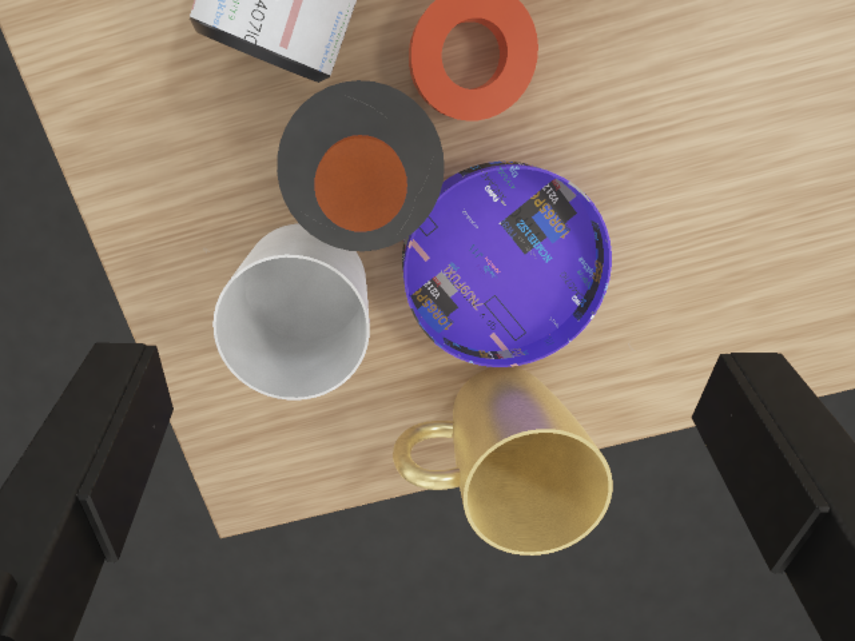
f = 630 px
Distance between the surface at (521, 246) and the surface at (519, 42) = 0.105 m
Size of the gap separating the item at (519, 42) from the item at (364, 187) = 0.008 m
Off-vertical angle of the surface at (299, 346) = 3°
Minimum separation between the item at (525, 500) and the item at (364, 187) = 0.111 m
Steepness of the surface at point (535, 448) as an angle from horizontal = 82°
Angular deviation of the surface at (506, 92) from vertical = 90°
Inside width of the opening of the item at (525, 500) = 0.070 m
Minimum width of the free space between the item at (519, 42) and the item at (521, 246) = 0.024 m
